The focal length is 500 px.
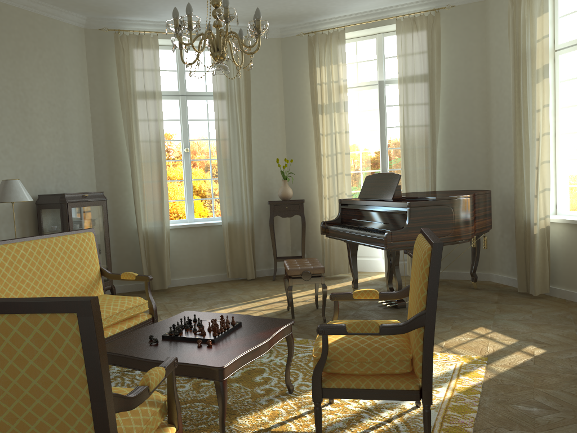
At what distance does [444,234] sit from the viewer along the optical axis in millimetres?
4654

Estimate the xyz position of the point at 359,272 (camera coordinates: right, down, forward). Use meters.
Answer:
(1.05, 0.83, 7.37)

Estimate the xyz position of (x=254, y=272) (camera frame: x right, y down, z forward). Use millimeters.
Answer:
(-489, 804, 7168)

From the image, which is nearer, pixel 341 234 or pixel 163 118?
pixel 341 234

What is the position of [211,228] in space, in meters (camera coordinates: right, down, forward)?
(-1.10, 0.17, 7.15)

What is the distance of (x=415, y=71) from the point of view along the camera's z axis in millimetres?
6401

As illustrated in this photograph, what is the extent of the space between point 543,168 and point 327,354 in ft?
13.0

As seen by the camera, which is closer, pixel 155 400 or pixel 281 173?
pixel 155 400

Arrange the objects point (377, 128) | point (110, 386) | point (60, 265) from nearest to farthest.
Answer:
point (110, 386)
point (60, 265)
point (377, 128)

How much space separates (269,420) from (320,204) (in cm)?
446

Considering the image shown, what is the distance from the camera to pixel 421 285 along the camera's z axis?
2.39 metres

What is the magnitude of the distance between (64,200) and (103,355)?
175 inches

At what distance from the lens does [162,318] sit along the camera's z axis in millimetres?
5363

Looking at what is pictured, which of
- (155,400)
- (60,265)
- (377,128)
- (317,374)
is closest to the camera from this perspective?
(155,400)

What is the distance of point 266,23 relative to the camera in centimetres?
315

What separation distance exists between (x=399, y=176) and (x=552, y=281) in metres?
2.18

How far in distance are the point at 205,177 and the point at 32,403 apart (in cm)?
595

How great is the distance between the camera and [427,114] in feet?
20.9

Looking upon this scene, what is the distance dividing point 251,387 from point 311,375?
1.48 ft

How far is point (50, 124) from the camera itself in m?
5.98

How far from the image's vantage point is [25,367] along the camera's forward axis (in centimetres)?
156

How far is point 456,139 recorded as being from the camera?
6418 millimetres
